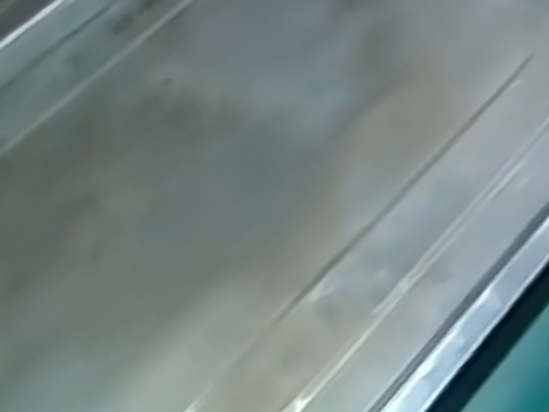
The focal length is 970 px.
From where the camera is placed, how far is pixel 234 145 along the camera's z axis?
0.432 m

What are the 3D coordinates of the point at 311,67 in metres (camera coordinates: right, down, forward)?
(0.018, -0.066, 0.462)

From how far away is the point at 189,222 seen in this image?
0.406 meters

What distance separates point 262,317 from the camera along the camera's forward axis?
0.378 metres

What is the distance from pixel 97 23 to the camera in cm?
47.3

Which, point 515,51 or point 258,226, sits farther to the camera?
point 515,51

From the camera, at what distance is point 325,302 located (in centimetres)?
38.1

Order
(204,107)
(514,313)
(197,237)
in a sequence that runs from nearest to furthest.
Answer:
1. (514,313)
2. (197,237)
3. (204,107)

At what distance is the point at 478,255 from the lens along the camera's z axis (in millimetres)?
382

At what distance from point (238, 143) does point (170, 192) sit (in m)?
0.040

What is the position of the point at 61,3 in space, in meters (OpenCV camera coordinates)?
(-0.107, -0.102, 0.480)

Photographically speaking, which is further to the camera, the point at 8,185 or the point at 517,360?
the point at 8,185

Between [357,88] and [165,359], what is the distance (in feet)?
0.531

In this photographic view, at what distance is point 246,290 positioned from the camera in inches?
15.19

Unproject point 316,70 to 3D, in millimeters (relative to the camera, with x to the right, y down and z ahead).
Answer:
(20, -65, 460)

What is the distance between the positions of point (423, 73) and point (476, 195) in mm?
76

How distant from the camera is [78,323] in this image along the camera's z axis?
380 millimetres

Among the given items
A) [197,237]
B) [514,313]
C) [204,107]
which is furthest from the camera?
[204,107]

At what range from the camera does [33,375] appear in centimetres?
36.6

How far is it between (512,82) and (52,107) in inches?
8.34

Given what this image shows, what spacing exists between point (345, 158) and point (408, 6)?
0.333 feet

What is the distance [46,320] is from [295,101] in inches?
5.99
